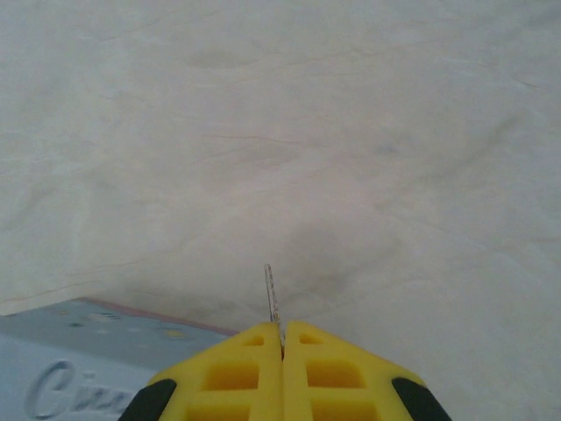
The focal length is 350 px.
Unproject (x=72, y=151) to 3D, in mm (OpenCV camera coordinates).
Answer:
(-130, -38, 217)

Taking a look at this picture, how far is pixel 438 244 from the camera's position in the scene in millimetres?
191

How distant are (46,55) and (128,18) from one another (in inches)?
2.37

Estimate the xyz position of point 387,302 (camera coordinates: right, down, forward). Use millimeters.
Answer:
(62, 50, 191)

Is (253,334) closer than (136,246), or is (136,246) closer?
(253,334)

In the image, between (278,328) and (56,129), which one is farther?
(56,129)

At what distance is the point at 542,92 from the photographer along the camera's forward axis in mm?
193

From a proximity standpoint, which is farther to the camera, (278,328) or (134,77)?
(134,77)

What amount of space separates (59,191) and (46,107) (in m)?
0.057

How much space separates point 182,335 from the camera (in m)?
0.167

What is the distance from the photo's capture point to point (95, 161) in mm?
215

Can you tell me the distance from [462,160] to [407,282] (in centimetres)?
7.6

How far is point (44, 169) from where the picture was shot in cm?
21.8

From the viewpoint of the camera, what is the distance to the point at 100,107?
0.218 m

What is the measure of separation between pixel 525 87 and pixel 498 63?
0.020 m

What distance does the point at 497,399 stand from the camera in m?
0.181

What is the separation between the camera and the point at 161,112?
214mm
